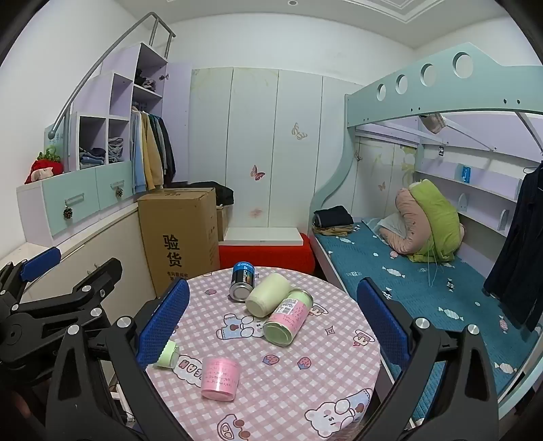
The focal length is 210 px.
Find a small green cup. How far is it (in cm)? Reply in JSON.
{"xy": [167, 355], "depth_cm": 28.7}
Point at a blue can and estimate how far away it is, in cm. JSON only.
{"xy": [242, 281], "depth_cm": 51.0}
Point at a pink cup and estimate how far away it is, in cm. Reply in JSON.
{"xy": [220, 378], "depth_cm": 25.3}
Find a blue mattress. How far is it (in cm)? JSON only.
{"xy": [407, 271], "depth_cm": 113.0}
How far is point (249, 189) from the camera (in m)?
1.823
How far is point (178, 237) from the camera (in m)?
1.157
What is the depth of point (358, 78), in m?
1.528
